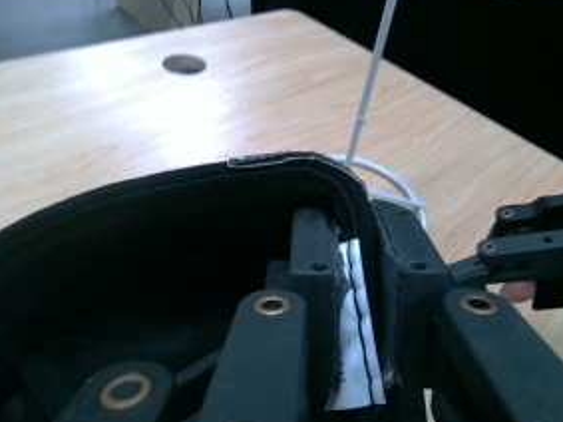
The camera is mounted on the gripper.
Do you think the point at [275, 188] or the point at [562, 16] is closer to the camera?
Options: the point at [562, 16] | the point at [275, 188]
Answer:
the point at [275, 188]
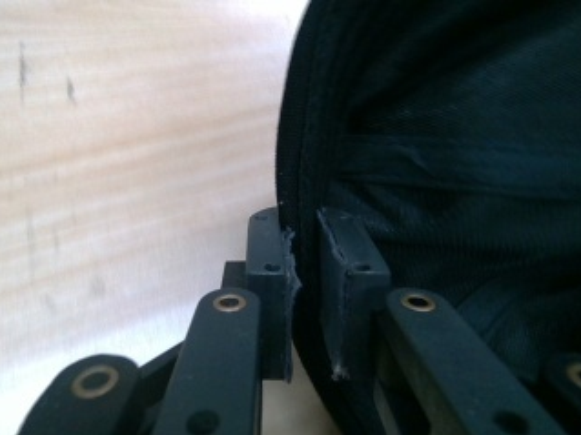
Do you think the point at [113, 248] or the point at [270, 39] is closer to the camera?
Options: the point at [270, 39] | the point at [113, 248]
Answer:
the point at [113, 248]
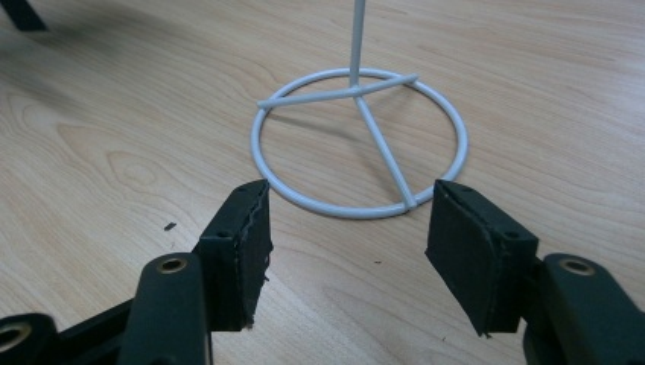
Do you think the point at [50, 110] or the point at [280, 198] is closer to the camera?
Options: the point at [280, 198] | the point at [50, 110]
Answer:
the point at [280, 198]
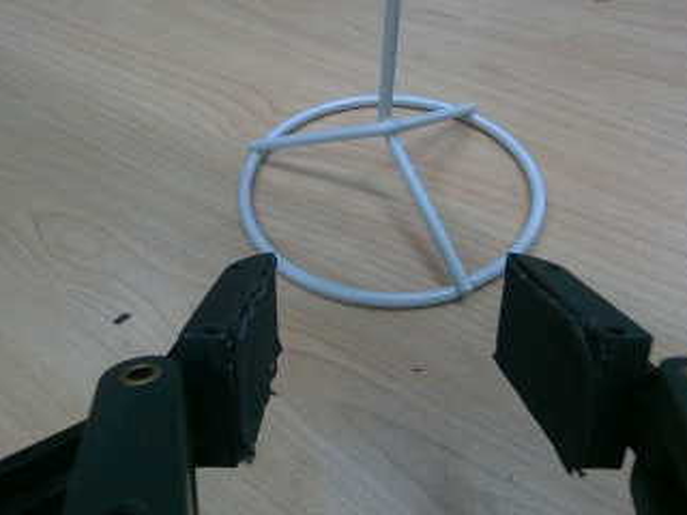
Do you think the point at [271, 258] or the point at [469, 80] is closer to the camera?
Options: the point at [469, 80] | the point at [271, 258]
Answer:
the point at [271, 258]
